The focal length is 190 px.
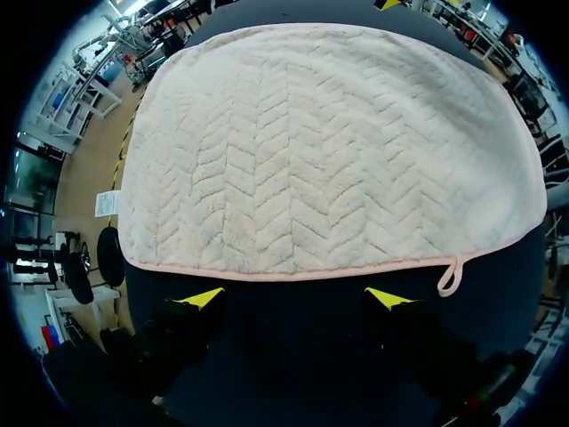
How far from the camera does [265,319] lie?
0.12 m

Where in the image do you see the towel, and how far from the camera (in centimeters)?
(328,152), 13.3 centimeters

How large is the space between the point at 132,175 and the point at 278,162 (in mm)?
165

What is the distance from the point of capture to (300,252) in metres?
0.13

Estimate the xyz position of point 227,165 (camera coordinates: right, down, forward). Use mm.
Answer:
(-52, -44, 139)

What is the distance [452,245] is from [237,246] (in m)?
0.17

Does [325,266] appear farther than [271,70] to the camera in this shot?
No

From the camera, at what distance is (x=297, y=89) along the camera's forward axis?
0.469 feet

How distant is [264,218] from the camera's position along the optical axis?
0.13 m

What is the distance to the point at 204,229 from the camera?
133mm

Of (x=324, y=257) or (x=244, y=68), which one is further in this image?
(x=244, y=68)

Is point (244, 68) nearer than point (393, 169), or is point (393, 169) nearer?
point (393, 169)

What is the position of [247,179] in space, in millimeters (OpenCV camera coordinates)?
(-33, -31, 136)

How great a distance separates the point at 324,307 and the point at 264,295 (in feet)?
0.14

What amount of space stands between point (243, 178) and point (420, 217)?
0.14 m

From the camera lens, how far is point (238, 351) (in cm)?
12.0

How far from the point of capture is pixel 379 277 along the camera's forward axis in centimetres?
12.0

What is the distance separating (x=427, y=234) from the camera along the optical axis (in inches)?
4.69
